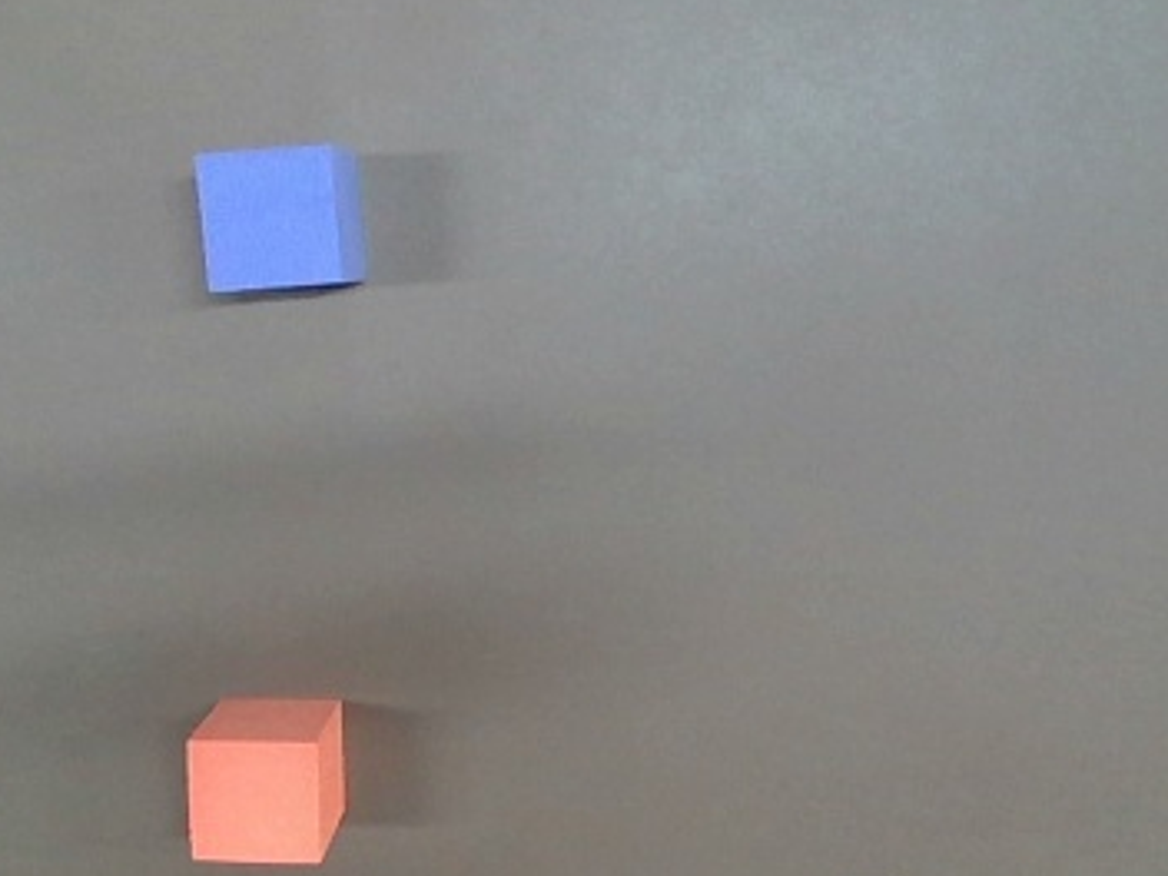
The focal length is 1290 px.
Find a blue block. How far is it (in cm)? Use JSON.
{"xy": [277, 207], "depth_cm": 55.1}
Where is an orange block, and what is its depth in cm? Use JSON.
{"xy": [260, 754], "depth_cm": 59.4}
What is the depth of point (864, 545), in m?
0.63
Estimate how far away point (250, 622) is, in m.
0.65
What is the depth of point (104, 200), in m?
0.62
